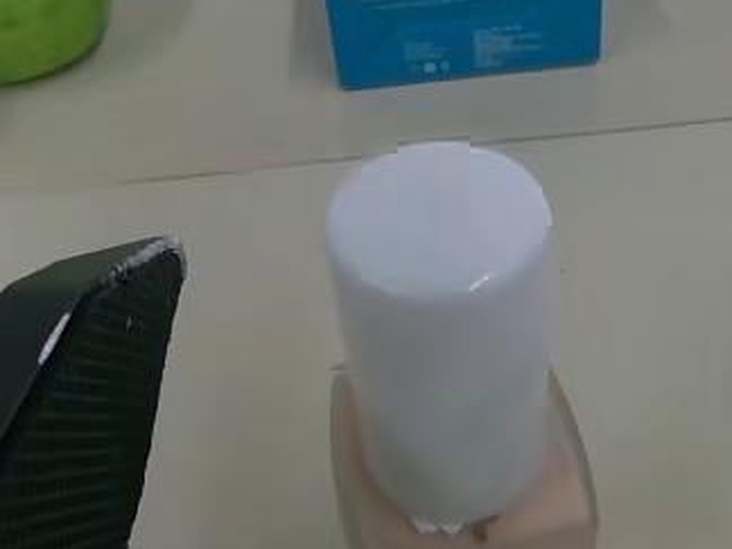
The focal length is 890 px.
depth check: the tan bottle at (457, 495) beyond the spot at (19, 100)? Write 1 for yes and 0 for no. 0
What is the range offset of the spot at (346, 48) behind the spot at (473, 529)? In centimetres, please. Tell me briefly. Estimated 15 cm.
Is the spot at (344, 434) nearer to the camera than the spot at (715, 82), or the other way round? Answer in a sentence. Pretty sure it's the spot at (344, 434).
The spot at (172, 44) or the spot at (385, 114): which one is nearer the camera? Answer in a sentence. Pretty sure it's the spot at (385, 114).
